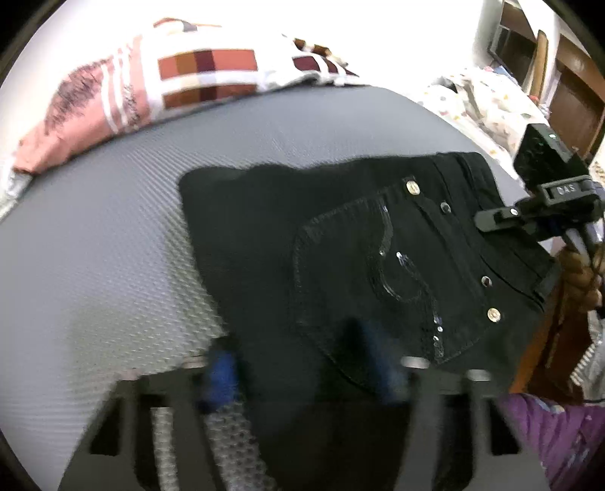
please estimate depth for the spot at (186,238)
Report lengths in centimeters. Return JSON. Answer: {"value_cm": 16.4}
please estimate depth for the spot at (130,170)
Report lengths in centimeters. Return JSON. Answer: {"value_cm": 21.0}
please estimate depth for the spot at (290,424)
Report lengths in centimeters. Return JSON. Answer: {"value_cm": 8.6}
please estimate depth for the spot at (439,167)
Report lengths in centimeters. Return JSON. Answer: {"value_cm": 15.6}
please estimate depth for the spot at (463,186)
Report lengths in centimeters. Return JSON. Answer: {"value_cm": 15.5}
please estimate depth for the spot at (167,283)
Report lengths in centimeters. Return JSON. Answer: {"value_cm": 14.2}
